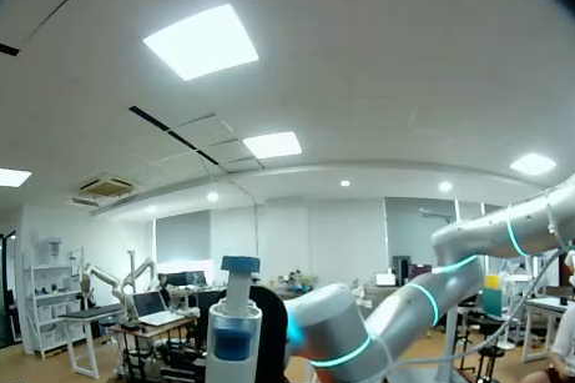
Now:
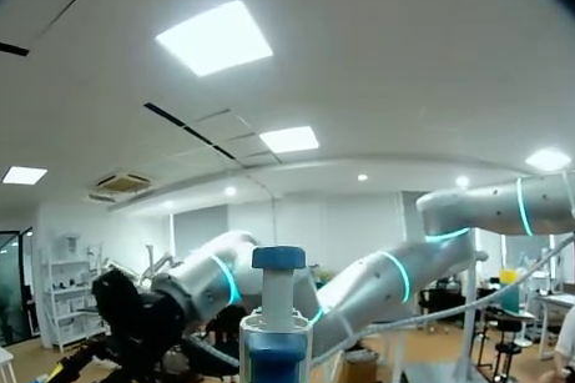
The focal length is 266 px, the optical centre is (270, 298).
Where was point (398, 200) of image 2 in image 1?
[381, 206]
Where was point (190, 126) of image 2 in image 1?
[174, 131]
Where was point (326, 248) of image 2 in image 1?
[307, 254]
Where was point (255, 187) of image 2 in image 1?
[237, 193]
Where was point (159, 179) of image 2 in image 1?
[142, 184]
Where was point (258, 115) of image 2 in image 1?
[243, 119]
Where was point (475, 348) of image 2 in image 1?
[457, 352]
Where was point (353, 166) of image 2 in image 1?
[336, 172]
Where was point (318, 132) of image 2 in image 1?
[302, 137]
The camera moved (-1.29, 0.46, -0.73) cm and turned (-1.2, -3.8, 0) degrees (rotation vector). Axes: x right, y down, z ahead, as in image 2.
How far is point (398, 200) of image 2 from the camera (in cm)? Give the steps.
Match in image 1: (381, 206)
Lens distortion: too large to triangulate
Depth: about 447.2 cm
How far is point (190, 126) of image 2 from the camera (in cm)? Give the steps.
Match in image 1: (174, 131)
Lens distortion: too large to triangulate
Depth: about 220.4 cm
